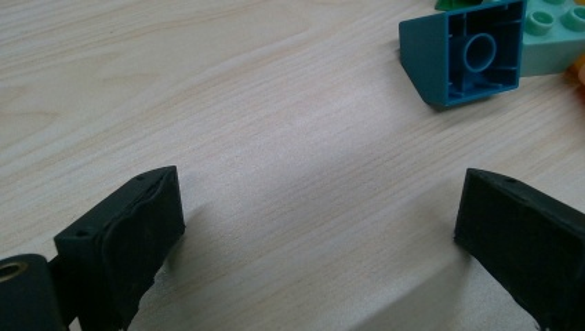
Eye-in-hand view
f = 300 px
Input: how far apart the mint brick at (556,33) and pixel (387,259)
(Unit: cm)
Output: 10.7 centimeters
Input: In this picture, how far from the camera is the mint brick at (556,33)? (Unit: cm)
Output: 11.2 centimeters
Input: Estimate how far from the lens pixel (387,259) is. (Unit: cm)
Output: 9.3 centimeters
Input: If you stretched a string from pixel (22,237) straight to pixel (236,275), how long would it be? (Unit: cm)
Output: 7.2 centimeters
